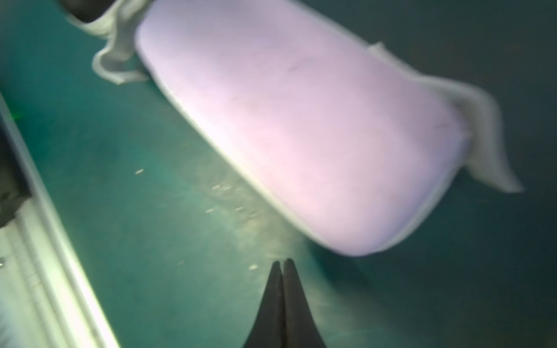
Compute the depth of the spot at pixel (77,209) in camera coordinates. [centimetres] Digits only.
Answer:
17.7
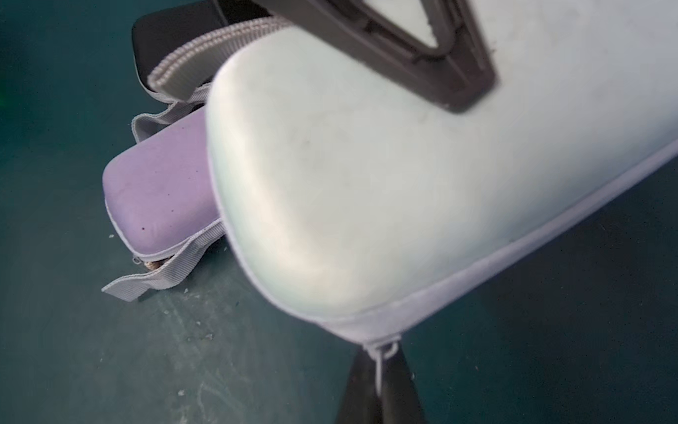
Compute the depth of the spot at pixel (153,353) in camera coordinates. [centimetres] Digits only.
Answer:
24.3
